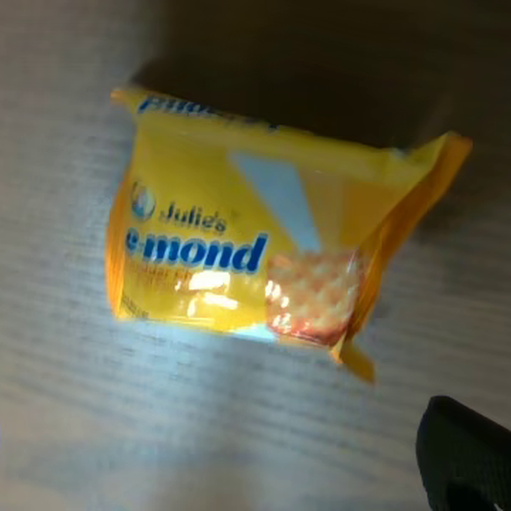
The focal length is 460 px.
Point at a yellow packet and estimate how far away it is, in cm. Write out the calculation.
Location: (267, 212)
Edge pixels: (260, 340), (291, 129)
Span in pixels = √((291 - 260)² + (340 - 129)²) = 213 px
True span ≈ 4.7 cm
Depth = focal length × true span / span in pixels = 460 × 4.7 / 213 = 10.2 cm
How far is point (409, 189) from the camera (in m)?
0.094
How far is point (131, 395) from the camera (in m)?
0.160
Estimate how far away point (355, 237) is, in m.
0.095
